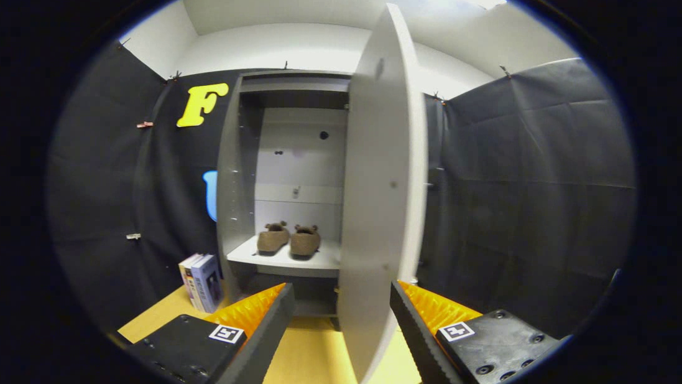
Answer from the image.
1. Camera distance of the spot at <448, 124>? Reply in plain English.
The estimated depth of the spot at <448, 124> from the camera is 1123 millimetres.
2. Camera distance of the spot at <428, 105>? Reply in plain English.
The estimated depth of the spot at <428, 105> from the camera is 1138 millimetres.
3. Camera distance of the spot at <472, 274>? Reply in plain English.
The estimated depth of the spot at <472, 274> from the camera is 806 millimetres.
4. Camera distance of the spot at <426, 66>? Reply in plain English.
The estimated depth of the spot at <426, 66> from the camera is 1181 millimetres.
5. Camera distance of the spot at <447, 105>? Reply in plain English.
The estimated depth of the spot at <447, 105> from the camera is 1121 millimetres.
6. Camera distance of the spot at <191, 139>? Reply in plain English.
The estimated depth of the spot at <191, 139> from the camera is 840 millimetres.
